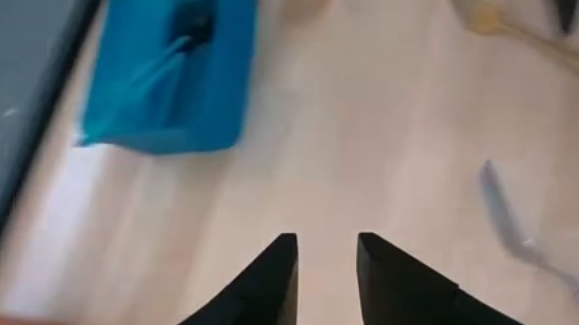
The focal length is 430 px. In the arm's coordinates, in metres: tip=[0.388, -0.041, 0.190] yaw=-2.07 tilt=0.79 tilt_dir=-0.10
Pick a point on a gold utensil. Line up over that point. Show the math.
Gold utensil: at (482, 16)
Spot straight below the gripper: (412, 304)
Error right in the image: about 0.073 m
Error up in the image: about 0.203 m
Image right, in the arm's axes = (cos(yaw), sin(yaw)) = (cos(-2.07), sin(-2.07)) = (-0.479, -0.878)
Image up, in the arm's axes = (-sin(yaw), cos(yaw)) = (0.878, -0.479)
Move = error right * image right + error up * image up = 0.073 * (-0.479, -0.878) + 0.203 * (0.878, -0.479) = (0.143, -0.161) m
Target = tip + move = (0.388, -0.041) + (0.143, -0.161) = (0.531, -0.202) m
Length of the move = sqrt(0.143^2 + (-0.161)^2) = 0.215 m
Lined up before the move (within 0.02 m)? 0.215 >= 0.02, so no
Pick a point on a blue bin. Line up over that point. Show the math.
Blue bin: at (170, 77)
Spot straight below the gripper: (412, 304)
Error right in the image: about -0.192 m
Error up in the image: about 0.205 m
Image right, in the arm's axes = (cos(yaw), sin(yaw)) = (cos(-2.07), sin(-2.07)) = (-0.479, -0.878)
Image up, in the arm's axes = (-sin(yaw), cos(yaw)) = (0.878, -0.479)
Move = error right * image right + error up * image up = -0.192 * (-0.479, -0.878) + 0.205 * (0.878, -0.479) = (0.272, 0.070) m
Target = tip + move = (0.388, -0.041) + (0.272, 0.070) = (0.660, 0.029) m
Length of the move = sqrt(0.272^2 + 0.070^2) = 0.281 m
Lined up before the move (within 0.02 m)? 0.281 >= 0.02, so no
